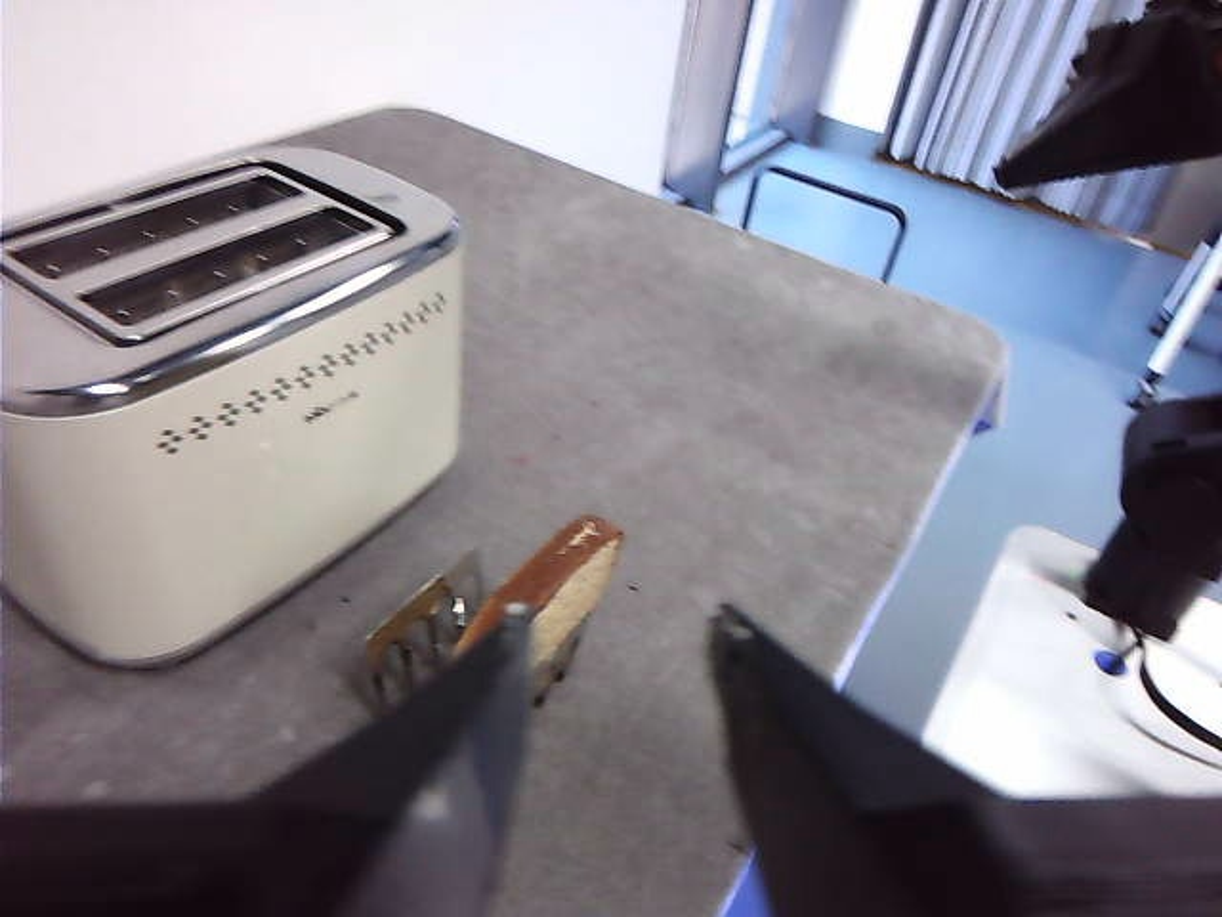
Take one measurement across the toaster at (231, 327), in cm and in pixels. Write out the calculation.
True span ≈ 26.0 cm
Edges: (231, 155), (231, 631)
Span in the image = 631 − 155 = 476 px
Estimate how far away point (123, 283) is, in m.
0.38
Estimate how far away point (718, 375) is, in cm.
72.1
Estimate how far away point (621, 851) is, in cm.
40.3
